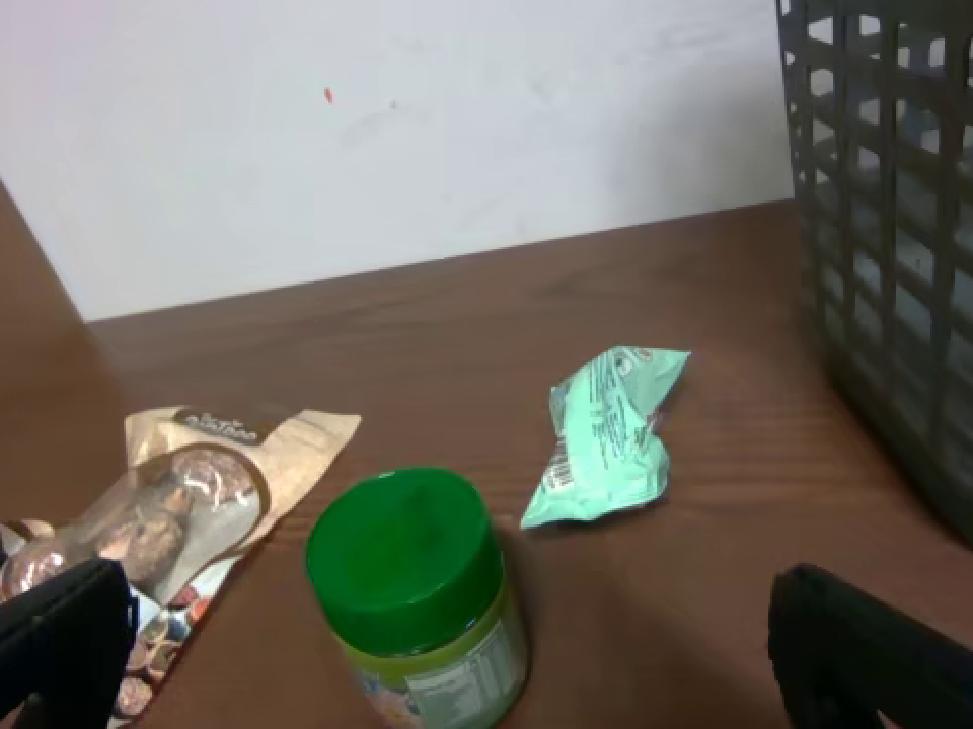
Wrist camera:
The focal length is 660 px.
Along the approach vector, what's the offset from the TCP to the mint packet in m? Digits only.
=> 0.17
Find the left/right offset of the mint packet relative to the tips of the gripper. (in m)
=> right: 0.07
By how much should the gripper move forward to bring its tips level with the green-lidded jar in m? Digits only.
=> 0.10
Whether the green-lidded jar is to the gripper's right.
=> no
